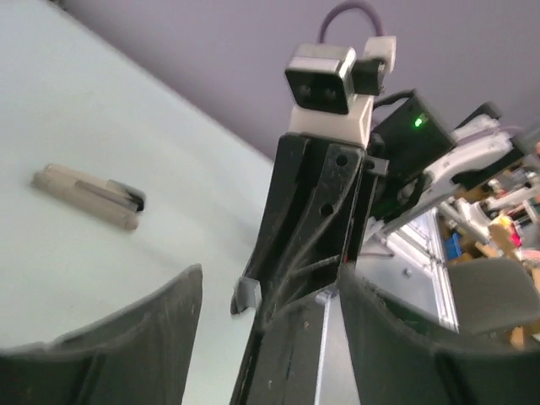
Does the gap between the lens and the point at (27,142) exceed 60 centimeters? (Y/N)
N.
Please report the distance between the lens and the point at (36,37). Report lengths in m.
0.447 meters, roughly.
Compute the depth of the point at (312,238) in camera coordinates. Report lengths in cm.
20.5 centimeters from the camera.
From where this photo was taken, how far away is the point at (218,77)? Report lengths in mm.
The depth is 568 millimeters.
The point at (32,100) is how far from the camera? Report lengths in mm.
About 401 millimeters from the camera.
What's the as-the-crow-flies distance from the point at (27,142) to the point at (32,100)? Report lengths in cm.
That's roughly 6.6 centimeters.
